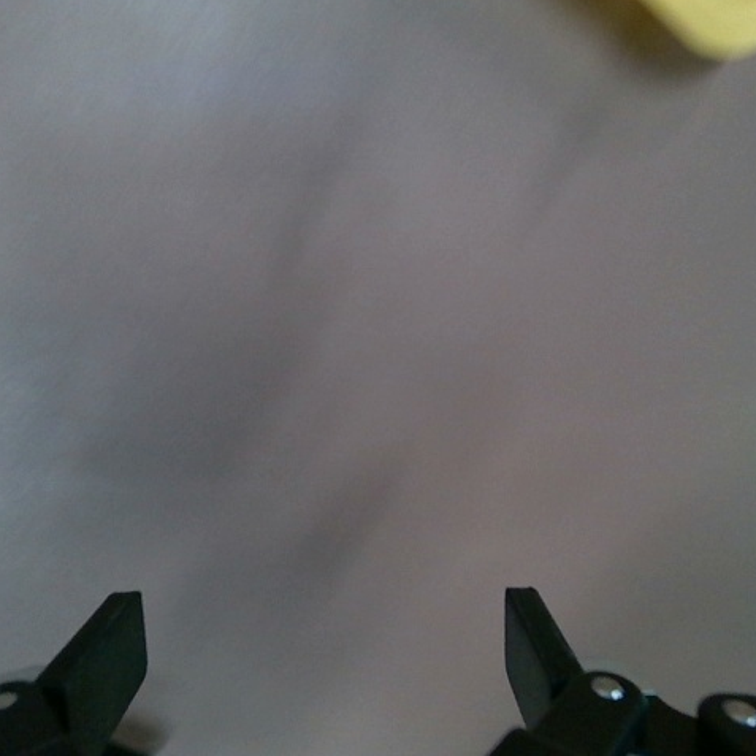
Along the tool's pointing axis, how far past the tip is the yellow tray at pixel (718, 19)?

The yellow tray at pixel (718, 19): 7.2 centimetres.

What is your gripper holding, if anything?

Nothing, it's empty

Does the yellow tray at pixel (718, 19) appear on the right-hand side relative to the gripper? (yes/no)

Yes

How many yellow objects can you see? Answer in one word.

One

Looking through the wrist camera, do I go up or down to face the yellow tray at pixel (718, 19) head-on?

Up, in the camera frame.

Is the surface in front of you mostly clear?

Yes, mostly clear

